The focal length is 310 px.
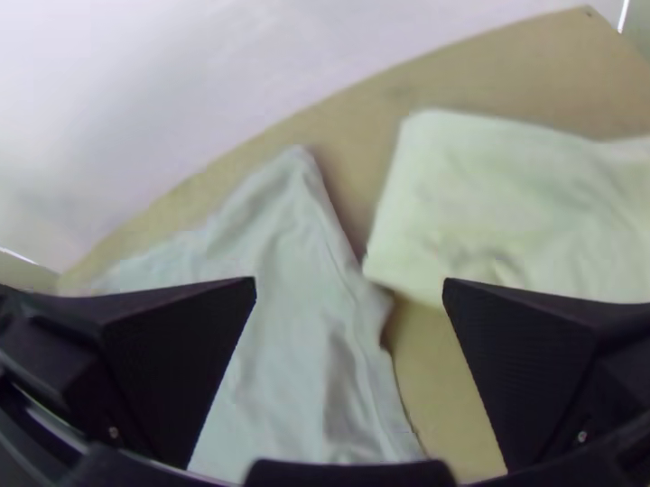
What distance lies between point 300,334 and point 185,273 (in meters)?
0.171

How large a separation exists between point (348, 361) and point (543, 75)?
0.326m

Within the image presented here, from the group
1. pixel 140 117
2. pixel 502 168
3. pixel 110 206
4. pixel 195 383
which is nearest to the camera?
pixel 195 383

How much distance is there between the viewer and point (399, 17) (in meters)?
0.332

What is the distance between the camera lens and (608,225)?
0.464 feet

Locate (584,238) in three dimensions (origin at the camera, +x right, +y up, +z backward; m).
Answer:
(0.169, -0.003, -0.151)

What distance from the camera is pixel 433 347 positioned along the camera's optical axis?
0.219 meters

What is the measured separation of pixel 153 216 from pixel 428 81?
40.4cm

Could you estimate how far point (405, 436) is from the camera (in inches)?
8.25

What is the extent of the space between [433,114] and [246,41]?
0.915ft

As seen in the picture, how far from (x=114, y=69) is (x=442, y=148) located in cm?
43.7

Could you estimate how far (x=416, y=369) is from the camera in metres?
0.221

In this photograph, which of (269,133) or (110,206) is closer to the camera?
(269,133)

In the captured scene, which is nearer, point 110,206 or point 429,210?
point 429,210

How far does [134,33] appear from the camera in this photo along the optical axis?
27.4 cm

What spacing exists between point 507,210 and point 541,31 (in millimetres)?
247

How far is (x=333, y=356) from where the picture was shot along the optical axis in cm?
25.2

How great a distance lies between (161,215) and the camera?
39.7 cm

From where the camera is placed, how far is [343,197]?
280 millimetres

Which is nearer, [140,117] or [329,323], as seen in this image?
[329,323]

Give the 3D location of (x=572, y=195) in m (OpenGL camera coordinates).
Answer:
(0.165, 0.027, -0.157)

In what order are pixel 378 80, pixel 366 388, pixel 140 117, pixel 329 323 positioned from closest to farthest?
1. pixel 366 388
2. pixel 329 323
3. pixel 378 80
4. pixel 140 117

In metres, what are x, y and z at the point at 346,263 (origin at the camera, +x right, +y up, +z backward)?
(0.018, -0.017, -0.265)
